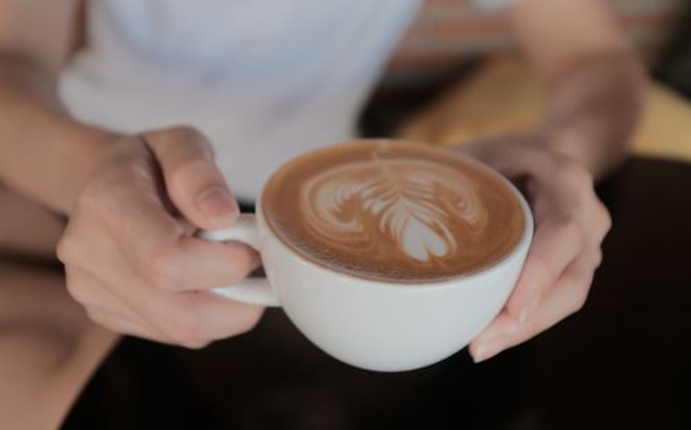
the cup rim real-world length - 10.8 cm
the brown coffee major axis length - 11.0 cm
